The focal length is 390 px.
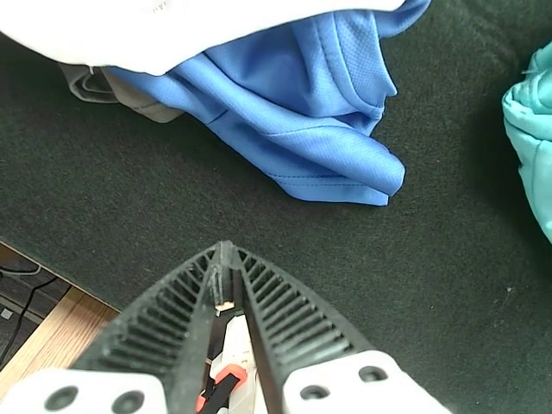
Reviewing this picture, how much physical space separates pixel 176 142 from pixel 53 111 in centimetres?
8.3

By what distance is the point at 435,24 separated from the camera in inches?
10.05

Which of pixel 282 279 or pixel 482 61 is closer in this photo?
pixel 282 279

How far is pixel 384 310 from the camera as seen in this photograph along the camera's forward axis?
12.11 inches

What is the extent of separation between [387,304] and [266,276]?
8.78 inches

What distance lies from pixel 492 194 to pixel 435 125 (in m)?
0.07

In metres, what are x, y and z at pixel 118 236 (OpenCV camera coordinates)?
(-0.104, 0.025, 0.278)

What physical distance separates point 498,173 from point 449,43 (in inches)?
3.82

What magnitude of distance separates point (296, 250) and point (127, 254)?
122mm

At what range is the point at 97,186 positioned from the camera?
0.27 meters

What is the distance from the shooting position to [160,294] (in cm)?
10.1

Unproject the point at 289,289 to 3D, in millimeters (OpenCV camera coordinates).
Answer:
(6, 24, 105)

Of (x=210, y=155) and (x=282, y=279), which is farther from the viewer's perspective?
(x=210, y=155)

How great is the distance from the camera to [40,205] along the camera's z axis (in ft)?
0.90

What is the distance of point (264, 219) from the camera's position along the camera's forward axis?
28.1 cm

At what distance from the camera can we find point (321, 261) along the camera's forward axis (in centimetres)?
29.6

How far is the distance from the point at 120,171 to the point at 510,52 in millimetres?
269

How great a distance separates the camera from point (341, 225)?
28.9 centimetres

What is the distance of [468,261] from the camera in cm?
29.7

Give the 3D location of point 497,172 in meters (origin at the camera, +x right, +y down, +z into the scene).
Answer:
(0.164, -0.020, 0.279)
